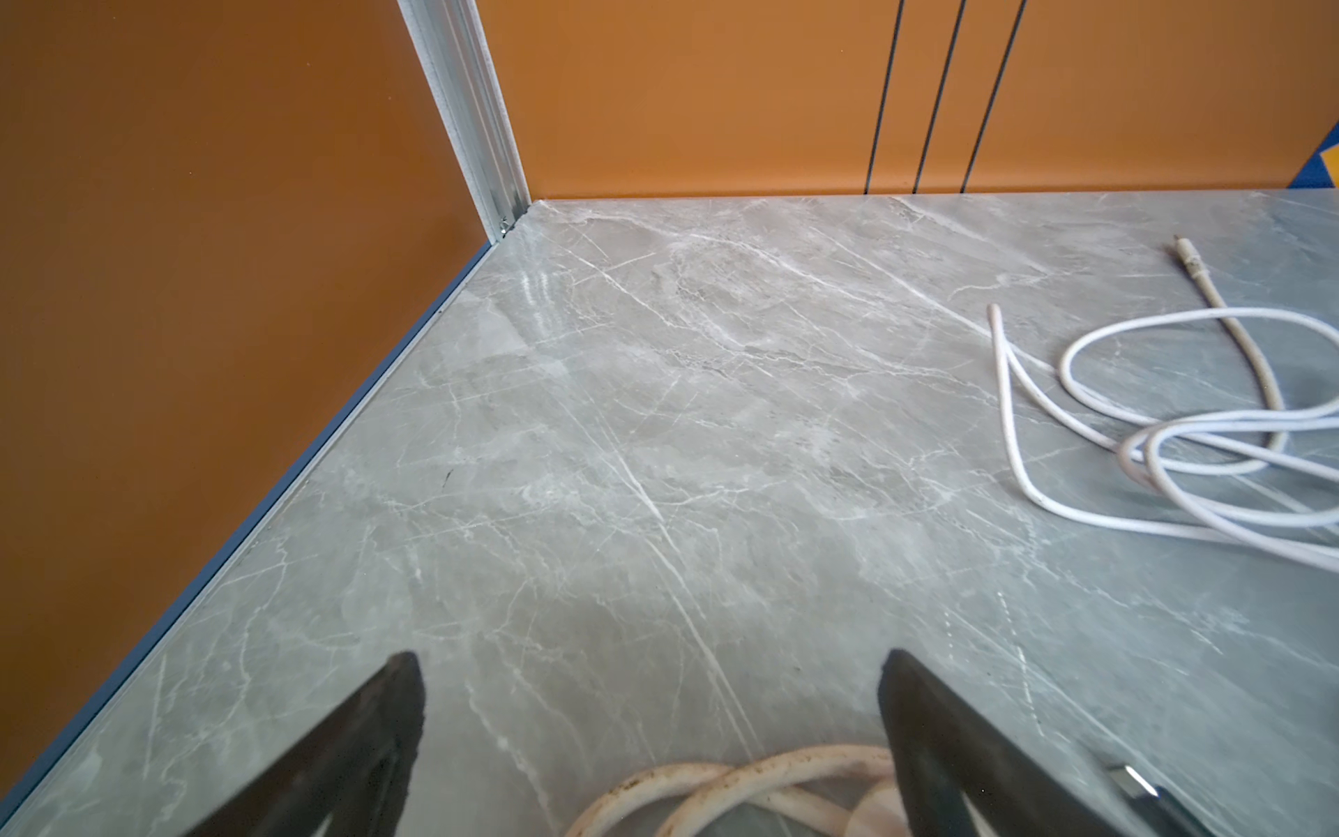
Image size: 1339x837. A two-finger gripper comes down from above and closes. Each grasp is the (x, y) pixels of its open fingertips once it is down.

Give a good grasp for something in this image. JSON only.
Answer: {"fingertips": [[974, 409], [1024, 545]]}

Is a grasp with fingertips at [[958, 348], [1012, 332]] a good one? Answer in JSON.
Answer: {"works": true}

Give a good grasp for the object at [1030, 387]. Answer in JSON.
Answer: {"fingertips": [[974, 325], [1121, 467]]}

